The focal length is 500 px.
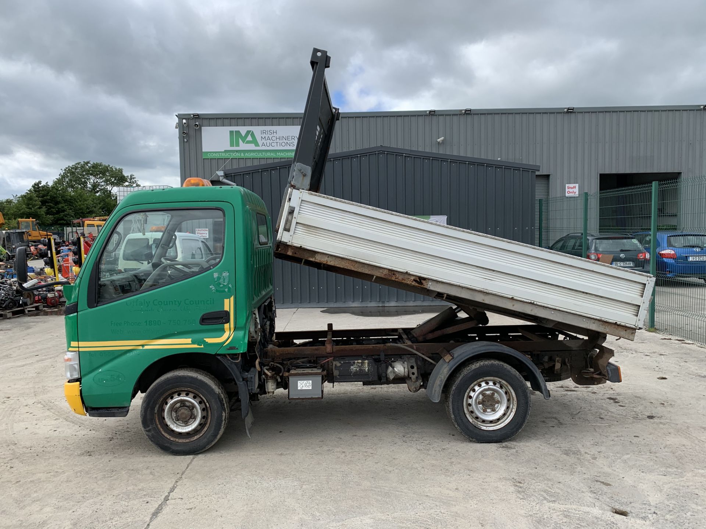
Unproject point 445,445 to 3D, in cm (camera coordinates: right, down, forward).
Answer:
(86, 168, 462)

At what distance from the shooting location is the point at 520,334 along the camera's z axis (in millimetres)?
5785

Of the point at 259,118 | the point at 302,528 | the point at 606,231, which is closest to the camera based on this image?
the point at 302,528

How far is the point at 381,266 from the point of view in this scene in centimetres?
428

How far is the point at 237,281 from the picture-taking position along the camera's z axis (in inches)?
168

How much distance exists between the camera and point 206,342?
4.28m

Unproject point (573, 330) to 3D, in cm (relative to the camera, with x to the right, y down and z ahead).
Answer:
(219, 66, 494)

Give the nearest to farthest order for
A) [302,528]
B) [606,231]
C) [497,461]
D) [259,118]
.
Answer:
[302,528] → [497,461] → [606,231] → [259,118]

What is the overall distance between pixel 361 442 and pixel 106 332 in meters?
2.50

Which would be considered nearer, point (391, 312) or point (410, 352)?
point (410, 352)

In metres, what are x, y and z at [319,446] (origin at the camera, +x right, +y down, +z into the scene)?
(-0.32, 1.71, 4.67)

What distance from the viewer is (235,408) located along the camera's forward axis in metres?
4.72

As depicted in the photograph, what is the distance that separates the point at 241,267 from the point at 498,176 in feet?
31.7

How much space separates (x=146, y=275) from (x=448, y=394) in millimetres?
2923

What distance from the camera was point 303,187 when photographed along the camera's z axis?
4352 mm

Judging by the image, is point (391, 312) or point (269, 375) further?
point (391, 312)

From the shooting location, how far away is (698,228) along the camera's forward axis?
8.45m

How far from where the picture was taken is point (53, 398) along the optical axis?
6.28m

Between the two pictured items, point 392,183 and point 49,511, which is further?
point 392,183

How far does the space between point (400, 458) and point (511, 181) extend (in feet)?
31.6

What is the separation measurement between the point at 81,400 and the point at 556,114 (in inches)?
725

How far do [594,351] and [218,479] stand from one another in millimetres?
3758

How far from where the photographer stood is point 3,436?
5094mm
